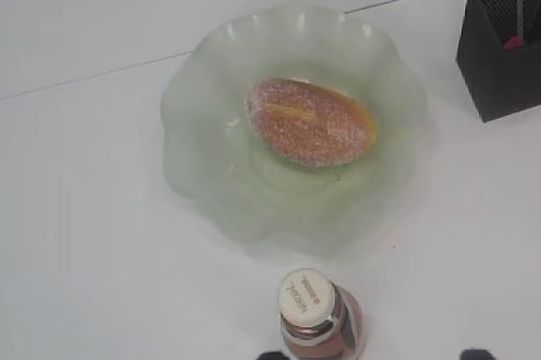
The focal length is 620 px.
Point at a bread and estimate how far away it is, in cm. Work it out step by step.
Pixel: (316, 126)
Edge pixels: (248, 108), (373, 142)
Size in pixels = sqrt((373 - 248)**2 + (142 - 108)**2) = 130 px
True size ~ 10.8 cm
Distance = focal length * true size / size in pixels = 620 * 10.8 / 130 = 51.5 cm
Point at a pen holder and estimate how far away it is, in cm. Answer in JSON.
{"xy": [510, 81], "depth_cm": 49.9}
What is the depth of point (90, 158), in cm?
56.2
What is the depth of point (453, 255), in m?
0.520
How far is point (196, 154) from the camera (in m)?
0.518
